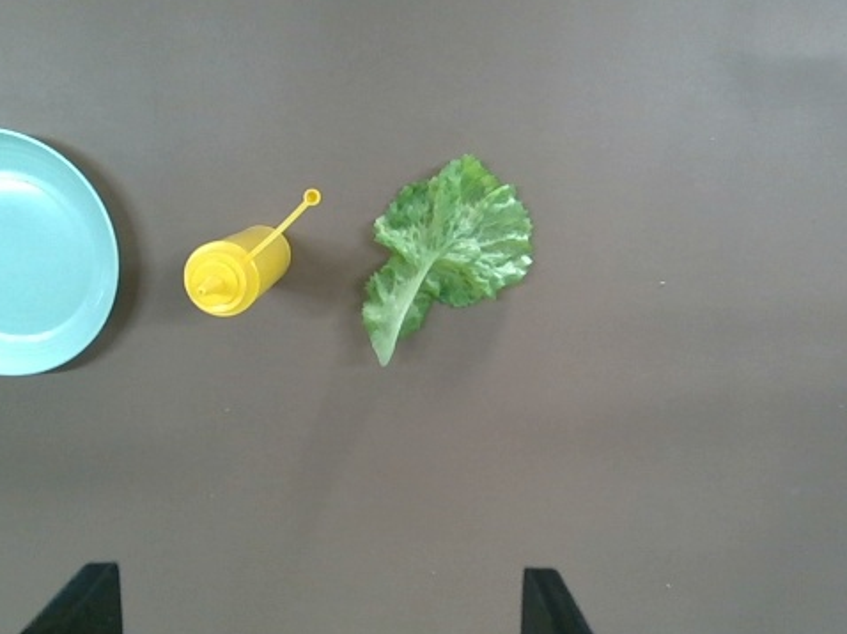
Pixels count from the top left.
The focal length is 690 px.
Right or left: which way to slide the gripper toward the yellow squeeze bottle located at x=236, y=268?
left
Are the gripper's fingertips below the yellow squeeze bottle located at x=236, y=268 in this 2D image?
Yep.
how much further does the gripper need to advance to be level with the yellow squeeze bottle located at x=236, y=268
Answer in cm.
26.3 centimeters ahead.
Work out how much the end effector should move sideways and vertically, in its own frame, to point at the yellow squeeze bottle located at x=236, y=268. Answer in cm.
Go 7.0 centimeters to the left and 7.0 centimeters up.
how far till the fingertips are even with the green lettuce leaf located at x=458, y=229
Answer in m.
I'd say 0.391 meters.
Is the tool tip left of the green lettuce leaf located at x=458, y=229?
Yep.
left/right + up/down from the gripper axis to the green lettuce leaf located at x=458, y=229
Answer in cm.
The in-plane displacement from the gripper axis to the green lettuce leaf located at x=458, y=229 amounts to 8.1 centimeters to the right and 9.8 centimeters up.
